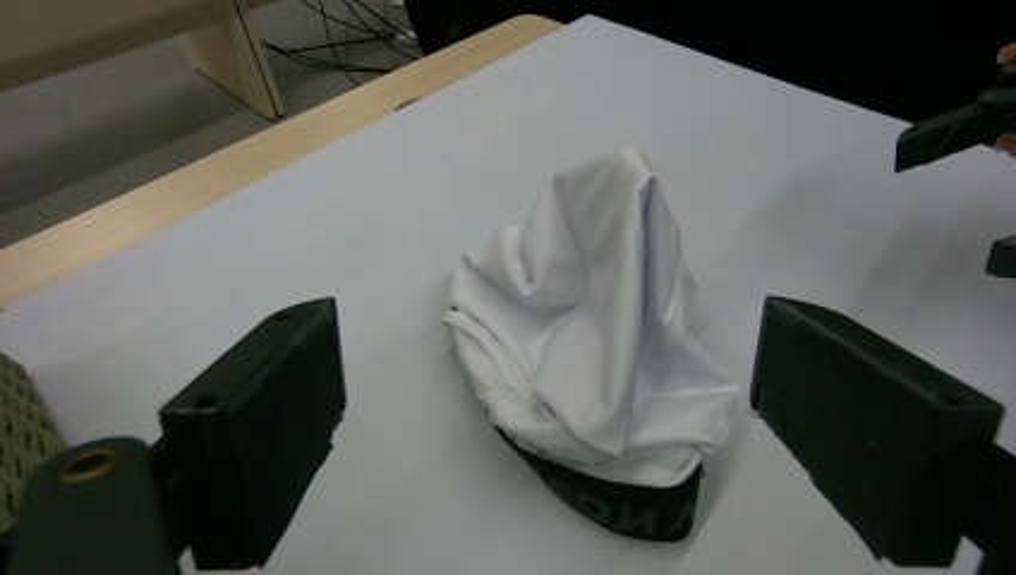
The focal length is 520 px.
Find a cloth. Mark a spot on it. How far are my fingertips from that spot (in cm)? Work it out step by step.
Where the fingertips would meet: at (552, 322), depth ~ 11.4 cm
Cloth: at (593, 348), depth ~ 22.6 cm
Forward = object depth - fingertip depth = 22.6 - 11.4 = 11.2 cm
Right of the fingertips ~ 2.7 cm
Down from the fingertips ~ 1.9 cm
Total distance = sqrt(forward**2 + right**2 + down**2) = sqrt(11.2**2 + 2.7**2 + 1.9**2) = 11.7 cm
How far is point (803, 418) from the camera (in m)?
0.09
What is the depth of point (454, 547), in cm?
23.7
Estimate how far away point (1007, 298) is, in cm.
32.9
